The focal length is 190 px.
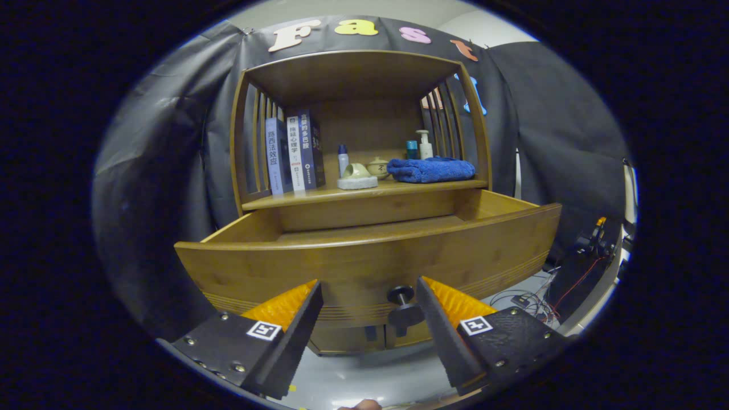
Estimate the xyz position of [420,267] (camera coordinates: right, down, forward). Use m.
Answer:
(0.045, 0.054, 0.151)

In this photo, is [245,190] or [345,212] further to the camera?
[345,212]

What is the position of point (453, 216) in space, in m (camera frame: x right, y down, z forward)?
(0.239, 0.013, 0.485)

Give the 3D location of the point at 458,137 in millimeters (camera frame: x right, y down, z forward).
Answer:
(249, -239, 436)

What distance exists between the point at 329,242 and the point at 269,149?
0.447 m

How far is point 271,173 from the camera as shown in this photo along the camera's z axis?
45.8cm

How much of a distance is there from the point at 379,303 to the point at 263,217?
324mm

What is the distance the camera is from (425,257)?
149mm

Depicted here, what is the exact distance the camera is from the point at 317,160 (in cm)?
53.7

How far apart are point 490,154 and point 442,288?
1.275ft

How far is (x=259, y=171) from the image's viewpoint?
410 millimetres

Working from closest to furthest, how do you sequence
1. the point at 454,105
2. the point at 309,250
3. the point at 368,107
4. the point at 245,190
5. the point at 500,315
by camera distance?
the point at 500,315, the point at 309,250, the point at 245,190, the point at 454,105, the point at 368,107

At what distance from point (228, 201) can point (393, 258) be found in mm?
693

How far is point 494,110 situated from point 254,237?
1223 millimetres

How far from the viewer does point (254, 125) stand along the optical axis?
1.164ft

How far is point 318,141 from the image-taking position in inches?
22.41

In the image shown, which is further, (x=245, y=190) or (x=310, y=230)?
(x=310, y=230)

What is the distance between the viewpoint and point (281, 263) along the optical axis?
0.459 ft

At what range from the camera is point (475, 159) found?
774mm

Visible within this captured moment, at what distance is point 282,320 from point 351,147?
657 millimetres

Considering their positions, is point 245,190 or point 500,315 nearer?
point 500,315

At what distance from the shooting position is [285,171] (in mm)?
484

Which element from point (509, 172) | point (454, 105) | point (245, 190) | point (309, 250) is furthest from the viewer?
point (509, 172)
